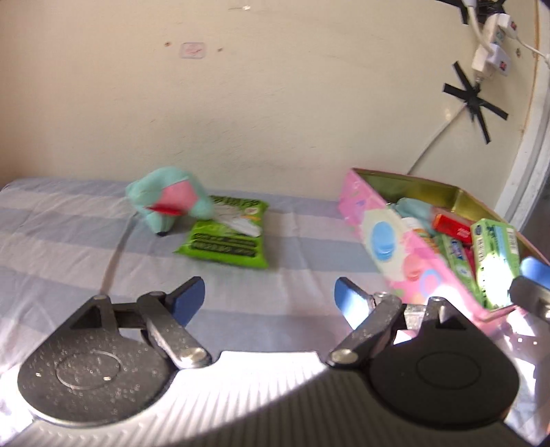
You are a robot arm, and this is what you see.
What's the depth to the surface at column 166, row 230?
roughly 280 millimetres
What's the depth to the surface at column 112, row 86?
roughly 292 millimetres
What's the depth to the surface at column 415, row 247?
roughly 221 millimetres
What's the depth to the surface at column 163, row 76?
roughly 299 millimetres
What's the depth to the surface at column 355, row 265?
roughly 284 millimetres
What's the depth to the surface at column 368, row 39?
roughly 284 millimetres
